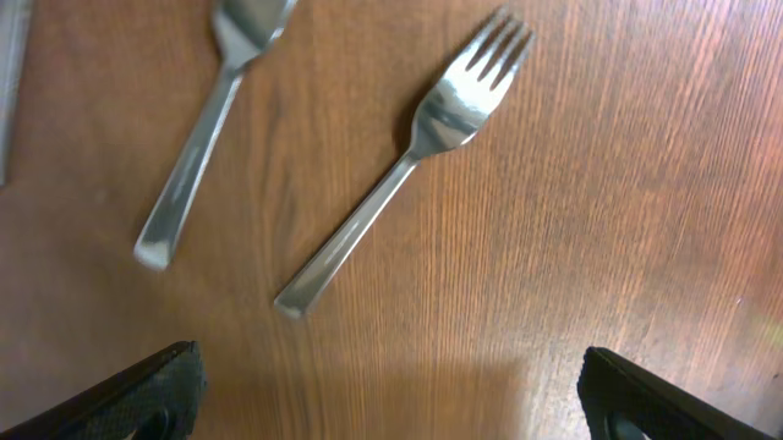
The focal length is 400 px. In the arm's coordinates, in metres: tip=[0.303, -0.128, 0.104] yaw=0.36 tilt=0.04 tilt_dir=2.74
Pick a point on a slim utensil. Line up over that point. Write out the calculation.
Slim utensil: at (466, 95)
Going straight down, the gripper lands at: (395, 201)
Error right in the picture ~ 0.029 m
Error up in the picture ~ 0.052 m
Picture right, in the arm's axes = (cos(yaw), sin(yaw)) = (cos(0.36), sin(0.36)) = (0.936, 0.352)
Picture up, in the arm's axes = (-sin(yaw), cos(yaw)) = (-0.352, 0.936)
Move = error right * picture right + error up * picture up = 0.029 * (0.936, 0.352) + 0.052 * (-0.352, 0.936) = (0.009, 0.059) m
Goal = tip + move = (0.303, -0.128) + (0.009, 0.059) = (0.312, -0.069) m
Distance to move = sqrt(0.009**2 + 0.059**2) = 0.060 m
Lined up before the move (within 0.02 m)? 0.060 >= 0.02, so no
